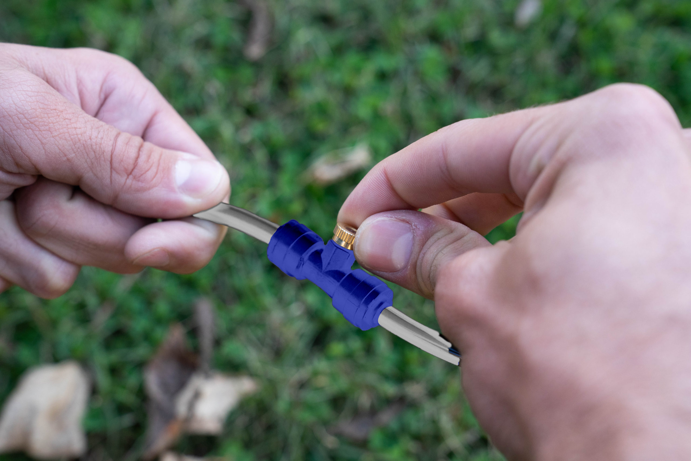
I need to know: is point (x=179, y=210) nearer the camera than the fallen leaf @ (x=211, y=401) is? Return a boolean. true
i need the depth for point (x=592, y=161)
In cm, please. Looks like 19.8cm.
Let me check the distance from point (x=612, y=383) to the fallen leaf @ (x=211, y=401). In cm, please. About 26.1cm.
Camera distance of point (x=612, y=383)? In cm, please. That's 18.0cm.
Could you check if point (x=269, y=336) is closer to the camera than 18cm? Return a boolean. false
